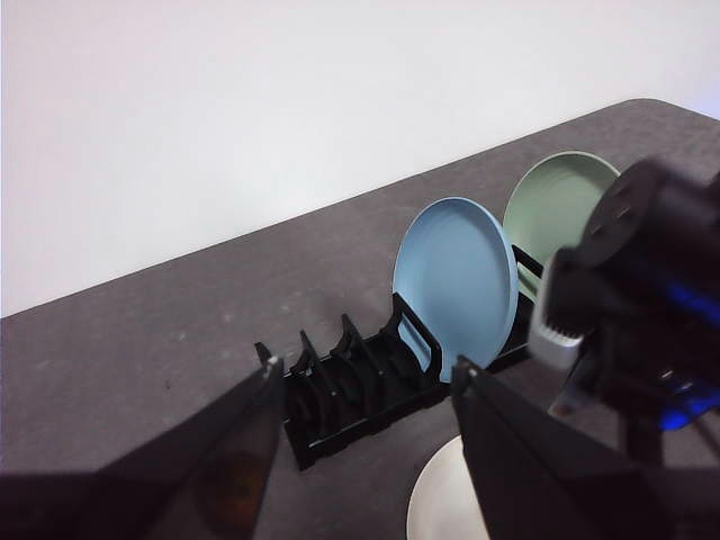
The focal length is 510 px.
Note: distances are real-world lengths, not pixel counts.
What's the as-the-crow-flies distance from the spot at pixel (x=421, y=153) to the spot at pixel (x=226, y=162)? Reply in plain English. Estimated: 35.2 centimeters.
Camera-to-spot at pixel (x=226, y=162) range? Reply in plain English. The spot at pixel (x=226, y=162) sits about 81.1 centimeters away.
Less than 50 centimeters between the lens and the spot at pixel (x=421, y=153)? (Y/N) N
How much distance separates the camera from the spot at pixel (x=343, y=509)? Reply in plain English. About 48.7 centimeters.
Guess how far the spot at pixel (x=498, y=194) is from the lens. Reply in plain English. It's 86.0 centimeters away.
